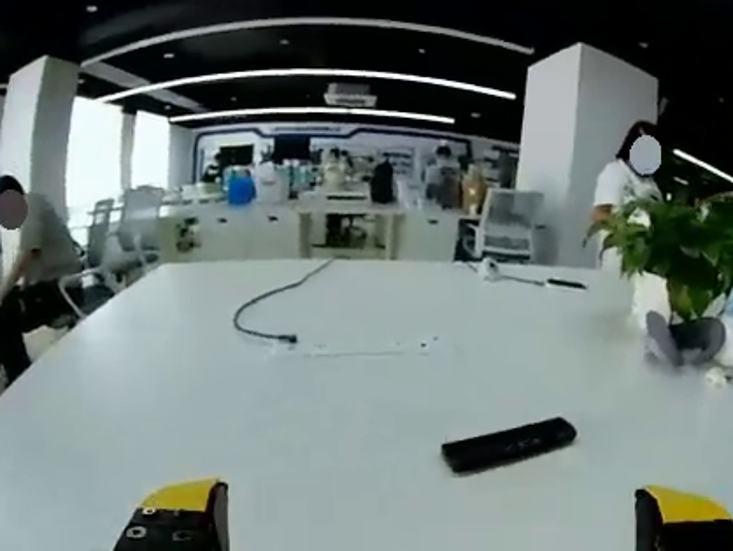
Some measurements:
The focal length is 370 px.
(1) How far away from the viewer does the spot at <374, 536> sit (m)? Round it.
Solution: 0.23m
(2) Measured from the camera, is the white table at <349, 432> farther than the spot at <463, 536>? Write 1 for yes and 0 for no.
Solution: 1
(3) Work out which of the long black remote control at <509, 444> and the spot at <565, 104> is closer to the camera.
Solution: The long black remote control at <509, 444>
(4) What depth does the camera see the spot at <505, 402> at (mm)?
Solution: 405mm
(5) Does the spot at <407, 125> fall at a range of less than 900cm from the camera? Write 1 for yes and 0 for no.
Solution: 1
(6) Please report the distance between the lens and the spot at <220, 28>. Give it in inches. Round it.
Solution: 109in
